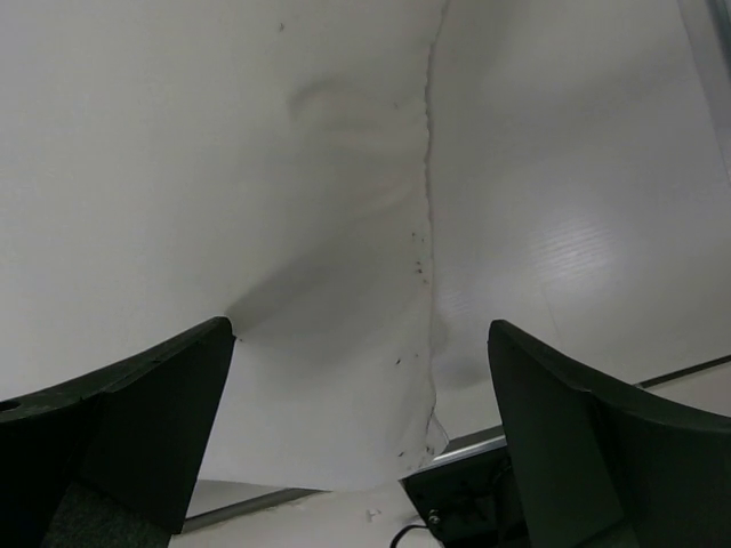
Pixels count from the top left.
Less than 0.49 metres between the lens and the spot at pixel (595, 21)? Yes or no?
yes

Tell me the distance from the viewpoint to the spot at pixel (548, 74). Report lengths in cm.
roughly 26.3 centimetres

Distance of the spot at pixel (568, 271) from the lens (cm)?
roughly 29.8 centimetres

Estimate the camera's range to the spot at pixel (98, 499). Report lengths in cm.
roughly 8.0 centimetres

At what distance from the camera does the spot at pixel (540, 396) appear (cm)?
roughly 10.2 centimetres

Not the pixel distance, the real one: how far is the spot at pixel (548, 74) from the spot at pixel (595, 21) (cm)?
roughly 3.6 centimetres

